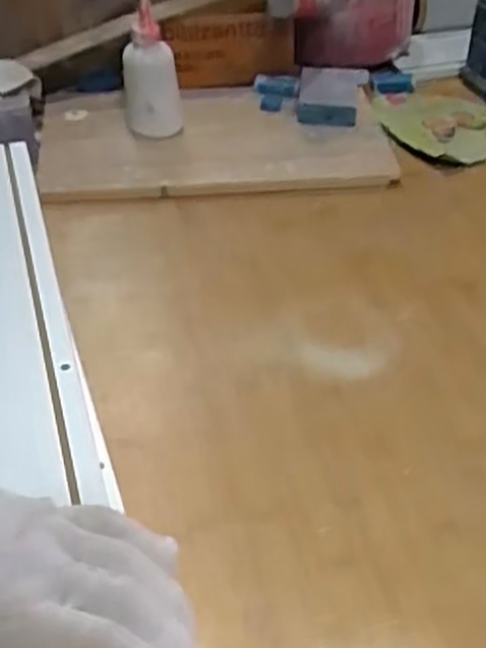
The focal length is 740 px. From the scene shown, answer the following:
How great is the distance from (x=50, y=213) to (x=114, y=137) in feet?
0.481

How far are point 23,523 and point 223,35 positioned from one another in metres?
0.803

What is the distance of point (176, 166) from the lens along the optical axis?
2.859 feet

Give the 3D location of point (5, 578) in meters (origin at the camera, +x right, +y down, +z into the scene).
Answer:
(-0.089, 0.096, 0.279)

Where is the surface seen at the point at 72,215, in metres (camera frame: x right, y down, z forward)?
(-0.177, -0.111, 0.820)

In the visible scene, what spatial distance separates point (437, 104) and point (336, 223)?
11.87 inches

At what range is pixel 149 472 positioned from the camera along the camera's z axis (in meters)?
0.555

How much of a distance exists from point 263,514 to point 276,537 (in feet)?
0.070

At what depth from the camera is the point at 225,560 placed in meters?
0.493

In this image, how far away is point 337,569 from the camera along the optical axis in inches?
19.15

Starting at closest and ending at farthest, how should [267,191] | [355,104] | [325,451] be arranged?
[325,451] → [267,191] → [355,104]

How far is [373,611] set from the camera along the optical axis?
461 millimetres

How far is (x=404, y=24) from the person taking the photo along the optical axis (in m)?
1.021

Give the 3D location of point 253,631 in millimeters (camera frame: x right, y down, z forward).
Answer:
(6, 195, 453)

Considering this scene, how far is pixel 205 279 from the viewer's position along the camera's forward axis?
71.9 centimetres

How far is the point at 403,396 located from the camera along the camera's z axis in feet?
2.003

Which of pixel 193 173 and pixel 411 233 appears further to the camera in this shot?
pixel 193 173

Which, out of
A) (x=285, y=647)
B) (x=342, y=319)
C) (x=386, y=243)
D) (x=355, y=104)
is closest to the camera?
(x=285, y=647)

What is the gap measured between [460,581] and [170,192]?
536 mm

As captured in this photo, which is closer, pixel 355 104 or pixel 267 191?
pixel 267 191

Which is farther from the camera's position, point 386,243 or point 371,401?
point 386,243

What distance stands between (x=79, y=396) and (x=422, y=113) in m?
0.680

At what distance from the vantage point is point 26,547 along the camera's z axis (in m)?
0.292
